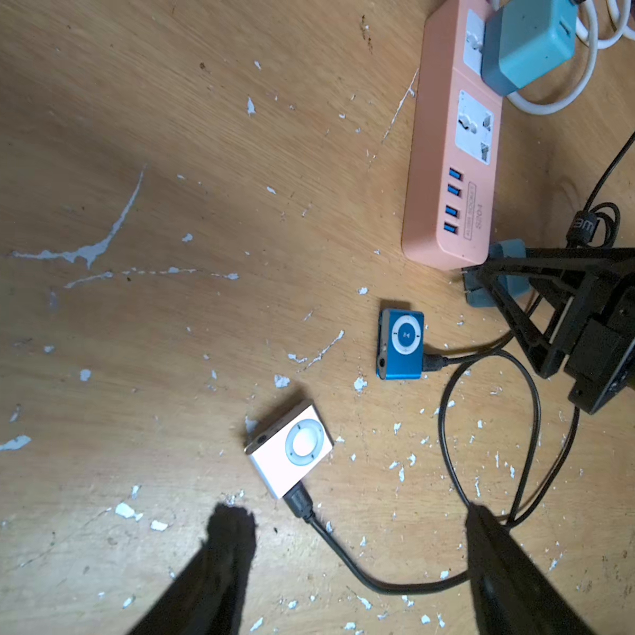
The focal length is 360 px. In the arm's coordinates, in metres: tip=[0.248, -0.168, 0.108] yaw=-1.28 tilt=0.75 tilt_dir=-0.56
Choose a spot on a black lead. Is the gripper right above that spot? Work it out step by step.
Black lead: at (378, 586)
Going straight down, the gripper lands at: (236, 429)
Offset right in the image ~ 0.087 m
Offset up in the image ~ -0.106 m
Image right, in the arm's axes = (cos(yaw), sin(yaw)) = (cos(-1.28), sin(-1.28)) = (0.287, -0.958)
Image up, in the arm's axes = (-sin(yaw), cos(yaw)) = (0.958, 0.287)
Move = offset right * image right + offset up * image up = 0.087 * (0.287, -0.958) + (-0.106) * (0.958, 0.287) = (-0.077, -0.114) m
New position = tip + move = (0.248, -0.168) + (-0.077, -0.114) = (0.171, -0.282) m
Length of the move = sqrt((-0.077)**2 + (-0.114)**2) = 0.138 m
Lined up (within 0.02 m)? 0.138 >= 0.02, so no
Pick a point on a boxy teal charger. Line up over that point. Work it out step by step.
Boxy teal charger: at (528, 45)
Going straight down, the gripper lands at: (236, 429)
Offset right in the image ~ 0.146 m
Offset up in the image ~ 0.198 m
Image right, in the arm's axes = (cos(yaw), sin(yaw)) = (cos(-1.28), sin(-1.28)) = (0.287, -0.958)
Image up, in the arm's axes = (-sin(yaw), cos(yaw)) = (0.958, 0.287)
Move = offset right * image right + offset up * image up = 0.146 * (0.287, -0.958) + 0.198 * (0.958, 0.287) = (0.232, -0.083) m
New position = tip + move = (0.248, -0.168) + (0.232, -0.083) = (0.480, -0.251) m
Length of the move = sqrt(0.232**2 + (-0.083)**2) = 0.246 m
Already lined up (within 0.02 m)? 0.246 >= 0.02, so no
